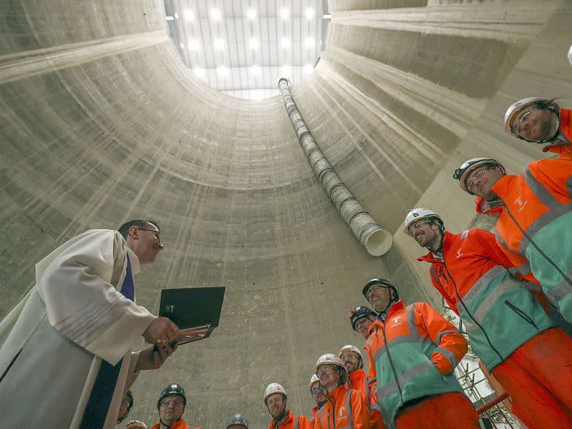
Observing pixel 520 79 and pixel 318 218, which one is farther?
pixel 318 218

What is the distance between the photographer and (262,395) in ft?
14.4

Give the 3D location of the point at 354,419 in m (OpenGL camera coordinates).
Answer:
(0.64, -1.90, -2.79)

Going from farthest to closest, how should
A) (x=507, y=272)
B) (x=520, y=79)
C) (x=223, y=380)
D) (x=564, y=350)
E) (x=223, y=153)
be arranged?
(x=223, y=153)
(x=223, y=380)
(x=520, y=79)
(x=507, y=272)
(x=564, y=350)

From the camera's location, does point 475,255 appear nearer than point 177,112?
Yes

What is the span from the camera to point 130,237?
7.01 feet

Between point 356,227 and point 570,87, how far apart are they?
3.54 m

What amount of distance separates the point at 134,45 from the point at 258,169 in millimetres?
4435

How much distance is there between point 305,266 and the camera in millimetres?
5830

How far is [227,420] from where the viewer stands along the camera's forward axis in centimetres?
414

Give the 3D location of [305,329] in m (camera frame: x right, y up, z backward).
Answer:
(0.33, -1.91, -5.00)

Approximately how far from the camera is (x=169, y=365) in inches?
179

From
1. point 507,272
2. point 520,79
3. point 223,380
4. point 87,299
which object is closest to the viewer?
point 87,299

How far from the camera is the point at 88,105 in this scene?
5.58m

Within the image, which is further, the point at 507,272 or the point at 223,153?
the point at 223,153

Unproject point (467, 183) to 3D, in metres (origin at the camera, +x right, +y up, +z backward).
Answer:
(1.63, 0.28, -2.66)

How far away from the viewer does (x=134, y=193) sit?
5728 mm

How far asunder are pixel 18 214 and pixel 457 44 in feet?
21.3

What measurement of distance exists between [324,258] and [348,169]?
2.35 metres

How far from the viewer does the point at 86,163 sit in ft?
17.1

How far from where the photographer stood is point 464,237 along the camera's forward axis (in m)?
2.49

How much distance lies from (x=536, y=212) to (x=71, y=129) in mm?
6209

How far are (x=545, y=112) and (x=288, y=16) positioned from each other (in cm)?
1728
